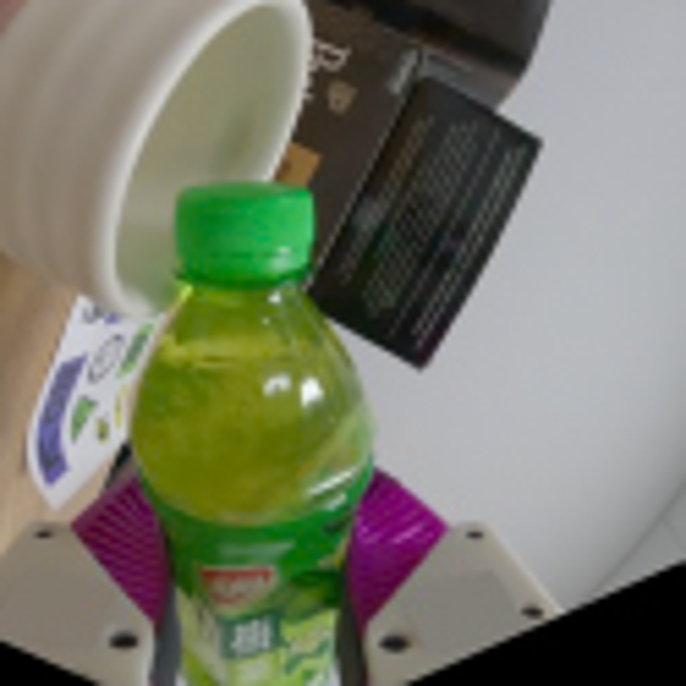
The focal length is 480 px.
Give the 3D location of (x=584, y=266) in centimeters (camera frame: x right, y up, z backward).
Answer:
(71.3, 19.0, -125.6)

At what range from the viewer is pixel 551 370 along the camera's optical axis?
136.0cm

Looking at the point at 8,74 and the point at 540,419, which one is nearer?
the point at 8,74

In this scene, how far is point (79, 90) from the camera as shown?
2.01 inches

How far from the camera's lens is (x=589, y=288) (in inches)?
50.12

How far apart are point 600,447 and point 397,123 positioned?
155.3 centimetres

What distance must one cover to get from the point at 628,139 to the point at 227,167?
4.735ft

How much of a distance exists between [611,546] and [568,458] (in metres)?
0.58

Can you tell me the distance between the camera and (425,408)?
1.44m

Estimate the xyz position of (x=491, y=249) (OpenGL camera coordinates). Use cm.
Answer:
(7.3, 4.2, -22.1)

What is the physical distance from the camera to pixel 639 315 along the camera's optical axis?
1.27 metres

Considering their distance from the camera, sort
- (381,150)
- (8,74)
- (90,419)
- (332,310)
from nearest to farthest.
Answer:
(8,74), (381,150), (332,310), (90,419)

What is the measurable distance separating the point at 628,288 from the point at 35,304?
1.48 metres

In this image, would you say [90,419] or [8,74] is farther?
[90,419]

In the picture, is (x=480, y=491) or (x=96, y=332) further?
(x=480, y=491)

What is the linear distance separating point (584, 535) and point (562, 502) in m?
0.24

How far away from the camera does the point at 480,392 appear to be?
1.40 m

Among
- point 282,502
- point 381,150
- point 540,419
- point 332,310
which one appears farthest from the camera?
point 540,419

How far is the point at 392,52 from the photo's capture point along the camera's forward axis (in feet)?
0.66

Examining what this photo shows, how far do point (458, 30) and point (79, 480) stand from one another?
0.41 meters

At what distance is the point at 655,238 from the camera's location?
120.3cm

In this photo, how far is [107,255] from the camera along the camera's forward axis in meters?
0.07

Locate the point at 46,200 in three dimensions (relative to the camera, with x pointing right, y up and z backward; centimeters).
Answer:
(-4.3, 2.0, -5.9)
